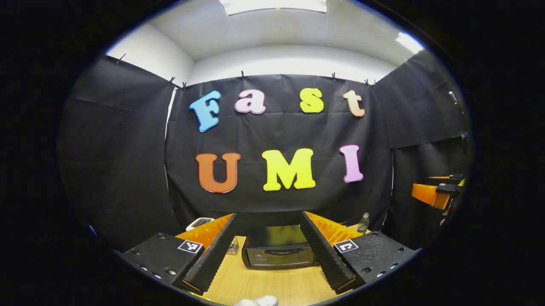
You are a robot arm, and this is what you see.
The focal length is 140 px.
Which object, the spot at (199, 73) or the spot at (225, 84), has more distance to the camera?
The spot at (199, 73).
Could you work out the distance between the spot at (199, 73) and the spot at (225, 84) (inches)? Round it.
22 inches.
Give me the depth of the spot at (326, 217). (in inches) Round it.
30 inches.
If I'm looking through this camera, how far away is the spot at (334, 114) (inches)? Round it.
33 inches.
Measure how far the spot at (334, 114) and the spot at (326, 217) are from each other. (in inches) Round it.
31 inches.
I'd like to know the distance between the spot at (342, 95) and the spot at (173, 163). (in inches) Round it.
54 inches.
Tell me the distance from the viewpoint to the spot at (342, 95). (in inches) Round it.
34 inches.
